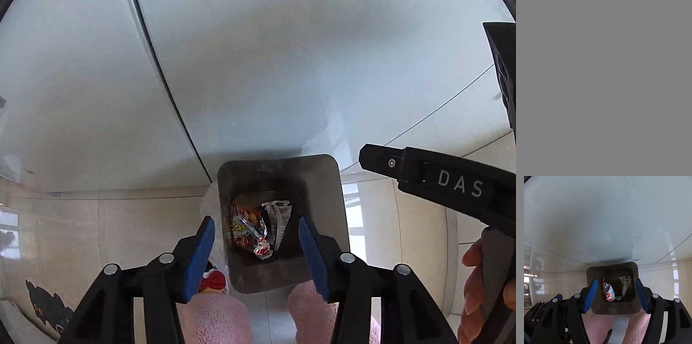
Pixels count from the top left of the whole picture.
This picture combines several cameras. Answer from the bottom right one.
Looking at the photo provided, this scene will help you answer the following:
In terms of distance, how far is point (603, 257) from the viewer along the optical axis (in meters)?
0.272

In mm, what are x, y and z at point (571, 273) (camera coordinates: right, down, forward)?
(-380, 130, 746)

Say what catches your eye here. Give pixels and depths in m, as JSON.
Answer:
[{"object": "pink fleece legs", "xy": [601, 328], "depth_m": 0.288}]

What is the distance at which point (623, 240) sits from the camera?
154mm

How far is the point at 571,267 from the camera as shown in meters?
0.454

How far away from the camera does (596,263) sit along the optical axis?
0.378 metres

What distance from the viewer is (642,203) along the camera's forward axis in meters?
0.064

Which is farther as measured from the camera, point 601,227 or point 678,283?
point 678,283

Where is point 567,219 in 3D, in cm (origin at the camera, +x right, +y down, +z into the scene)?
(-5.3, -5.1, 8.3)

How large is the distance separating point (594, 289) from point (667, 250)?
10.19 inches

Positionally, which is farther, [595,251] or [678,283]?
[678,283]

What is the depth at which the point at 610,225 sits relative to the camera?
0.106 metres

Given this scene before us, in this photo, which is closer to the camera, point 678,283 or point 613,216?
point 613,216

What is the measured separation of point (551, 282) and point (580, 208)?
1118 mm

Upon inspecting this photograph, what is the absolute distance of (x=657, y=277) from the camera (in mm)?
498

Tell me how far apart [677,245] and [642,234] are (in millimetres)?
155

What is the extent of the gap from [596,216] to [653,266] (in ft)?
1.871

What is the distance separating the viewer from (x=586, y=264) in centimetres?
38.1
